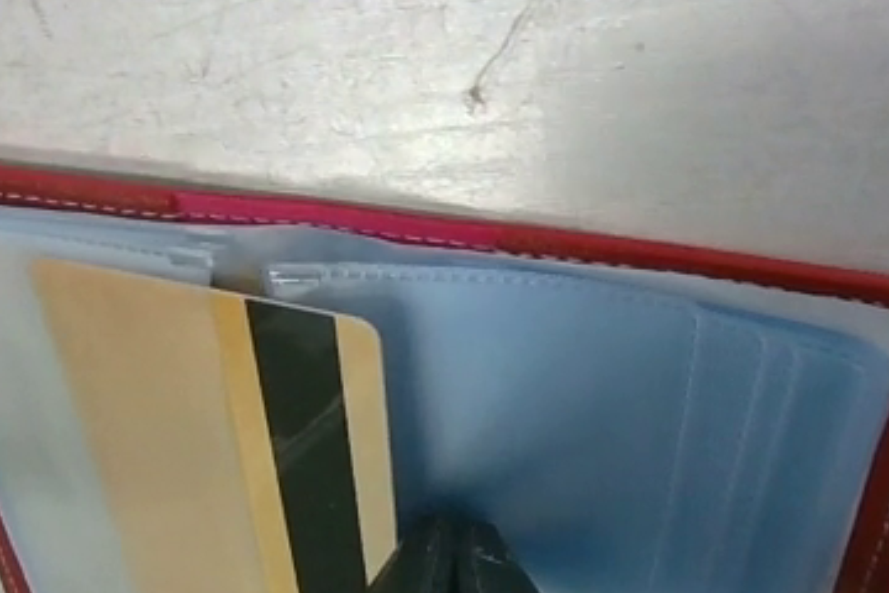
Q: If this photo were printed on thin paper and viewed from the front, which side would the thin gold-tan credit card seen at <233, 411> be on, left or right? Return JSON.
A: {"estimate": "left"}
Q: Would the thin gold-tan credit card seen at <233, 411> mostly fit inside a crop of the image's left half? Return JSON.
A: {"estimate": "yes"}
